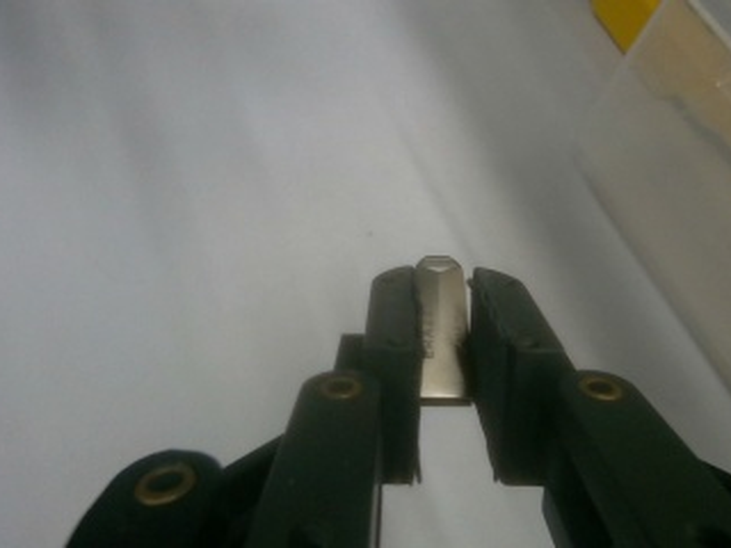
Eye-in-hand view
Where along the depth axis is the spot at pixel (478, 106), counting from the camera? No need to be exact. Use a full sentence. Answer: Judging by eye, the spot at pixel (478, 106) is 193 mm from the camera.
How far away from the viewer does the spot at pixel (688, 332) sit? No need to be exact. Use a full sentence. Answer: From where the picture was taken, the spot at pixel (688, 332) is about 165 mm away.
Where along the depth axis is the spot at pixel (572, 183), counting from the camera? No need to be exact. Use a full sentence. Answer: The spot at pixel (572, 183) appears at a camera distance of 183 mm.
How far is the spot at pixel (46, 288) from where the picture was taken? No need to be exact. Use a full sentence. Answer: The distance from the camera to the spot at pixel (46, 288) is 160 mm.
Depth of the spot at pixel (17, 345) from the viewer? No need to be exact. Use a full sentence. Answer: Judging by eye, the spot at pixel (17, 345) is 153 mm from the camera.
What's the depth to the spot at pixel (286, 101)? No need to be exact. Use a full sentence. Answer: The distance between the lens and the spot at pixel (286, 101) is 189 mm.
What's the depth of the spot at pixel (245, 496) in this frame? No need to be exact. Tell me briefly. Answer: The depth of the spot at pixel (245, 496) is 63 mm.
